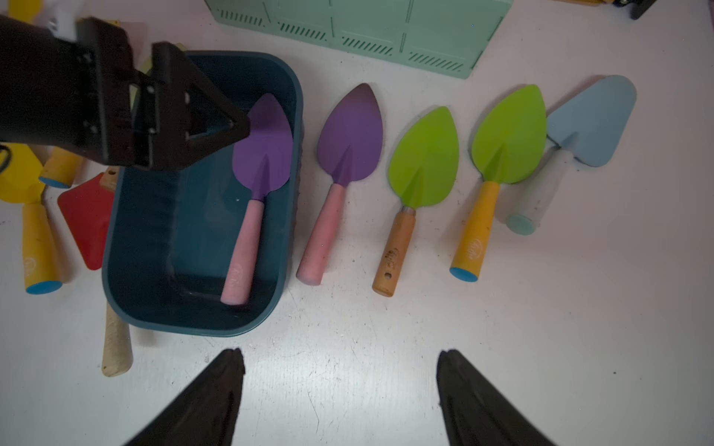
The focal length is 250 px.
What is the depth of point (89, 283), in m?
0.29
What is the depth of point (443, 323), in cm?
26.5
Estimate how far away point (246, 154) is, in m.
0.29
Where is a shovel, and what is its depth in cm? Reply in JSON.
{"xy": [247, 239], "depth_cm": 26.5}
